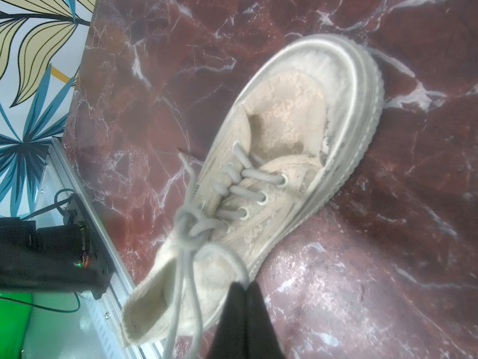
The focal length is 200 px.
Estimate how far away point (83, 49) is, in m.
0.472
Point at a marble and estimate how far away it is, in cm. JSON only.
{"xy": [403, 275], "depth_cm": 13.0}
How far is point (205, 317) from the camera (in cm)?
15.1
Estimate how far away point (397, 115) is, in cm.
13.4
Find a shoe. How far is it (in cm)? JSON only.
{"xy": [296, 133], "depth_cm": 13.7}
